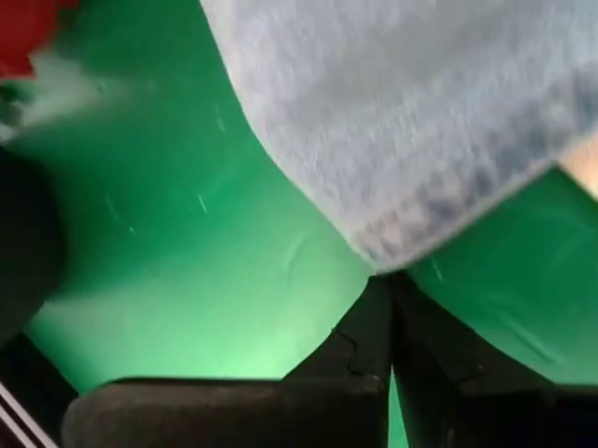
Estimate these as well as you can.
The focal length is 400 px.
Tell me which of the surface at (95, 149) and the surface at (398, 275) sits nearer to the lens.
The surface at (398, 275)

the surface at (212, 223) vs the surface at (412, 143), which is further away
The surface at (212, 223)

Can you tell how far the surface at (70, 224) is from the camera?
15.9 centimetres

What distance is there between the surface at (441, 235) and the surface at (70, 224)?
13.5 centimetres

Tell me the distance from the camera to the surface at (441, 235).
9.5 centimetres

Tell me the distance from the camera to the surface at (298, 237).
11.5 centimetres

